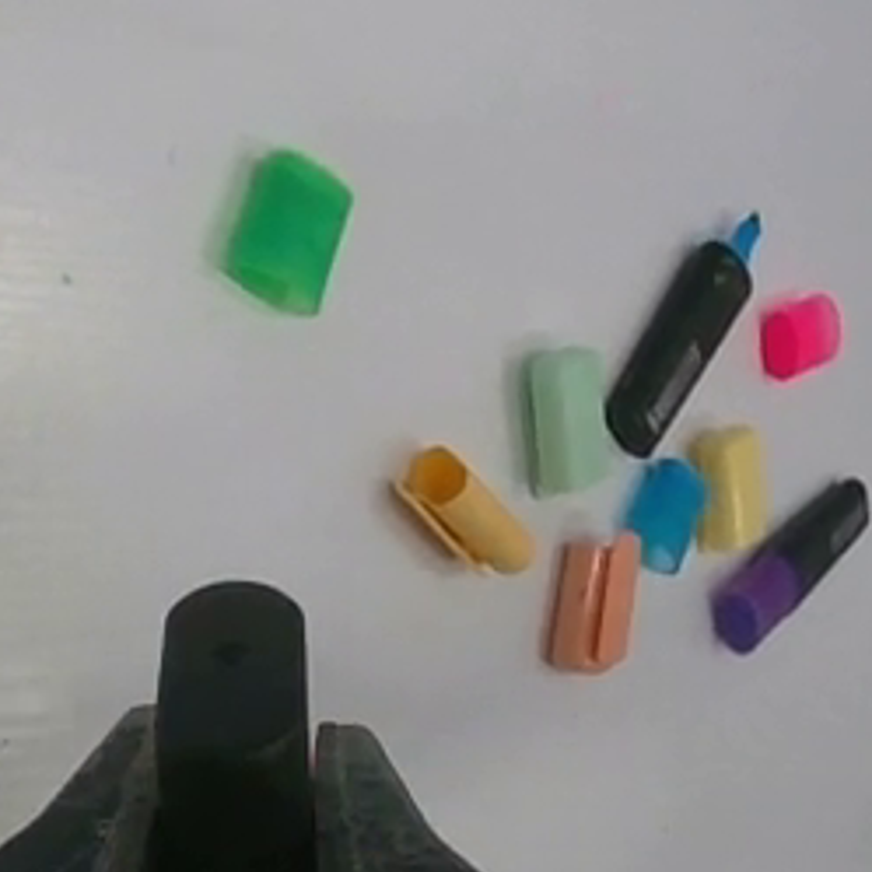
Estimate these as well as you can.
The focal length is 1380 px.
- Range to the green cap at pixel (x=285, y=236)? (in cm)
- 31.3 centimeters
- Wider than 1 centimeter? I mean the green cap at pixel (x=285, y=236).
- yes
